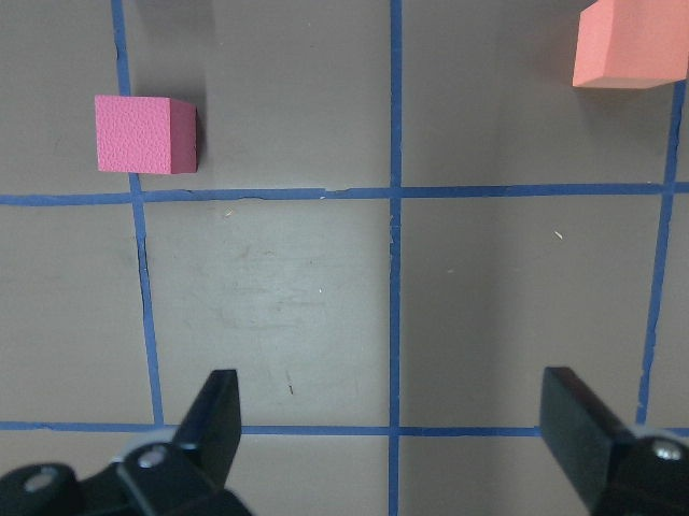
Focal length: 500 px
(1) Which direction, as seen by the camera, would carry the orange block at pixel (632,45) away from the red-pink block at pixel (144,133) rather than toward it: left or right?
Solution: Right.
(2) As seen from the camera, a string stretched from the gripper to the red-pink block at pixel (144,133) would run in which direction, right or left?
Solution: Left.
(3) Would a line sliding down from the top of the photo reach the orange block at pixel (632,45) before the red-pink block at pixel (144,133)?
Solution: Yes.
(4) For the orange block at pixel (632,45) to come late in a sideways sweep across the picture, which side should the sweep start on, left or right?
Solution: Left.
